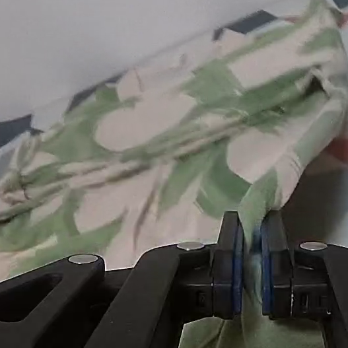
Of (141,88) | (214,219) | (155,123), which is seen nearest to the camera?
(214,219)

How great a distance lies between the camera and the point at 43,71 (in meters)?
0.83

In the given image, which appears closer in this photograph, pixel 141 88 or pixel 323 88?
pixel 323 88

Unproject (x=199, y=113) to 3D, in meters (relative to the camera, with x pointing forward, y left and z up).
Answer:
(0.525, -0.027, 0.065)

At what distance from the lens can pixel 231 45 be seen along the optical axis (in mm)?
673

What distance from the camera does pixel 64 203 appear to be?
535mm

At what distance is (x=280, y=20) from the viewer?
2.177ft

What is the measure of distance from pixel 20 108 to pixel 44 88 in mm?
69

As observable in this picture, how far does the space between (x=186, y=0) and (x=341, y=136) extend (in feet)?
1.38

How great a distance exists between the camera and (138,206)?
476mm

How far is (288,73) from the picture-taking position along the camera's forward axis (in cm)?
48.3

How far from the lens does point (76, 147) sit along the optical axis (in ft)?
2.05

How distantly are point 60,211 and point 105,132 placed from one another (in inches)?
5.25

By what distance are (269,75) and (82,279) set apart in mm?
451

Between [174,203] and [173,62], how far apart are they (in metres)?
0.34

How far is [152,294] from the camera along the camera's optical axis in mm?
82

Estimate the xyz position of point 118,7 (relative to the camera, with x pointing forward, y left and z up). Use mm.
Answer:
(753, 94, 261)

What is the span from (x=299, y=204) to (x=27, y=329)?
0.33 metres

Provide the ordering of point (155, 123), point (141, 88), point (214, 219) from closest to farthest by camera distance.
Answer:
point (214, 219) < point (155, 123) < point (141, 88)

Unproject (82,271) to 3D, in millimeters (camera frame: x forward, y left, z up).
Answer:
(90, 17, -18)

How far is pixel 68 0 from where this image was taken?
0.75 metres

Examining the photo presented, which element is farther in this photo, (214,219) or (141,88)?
(141,88)
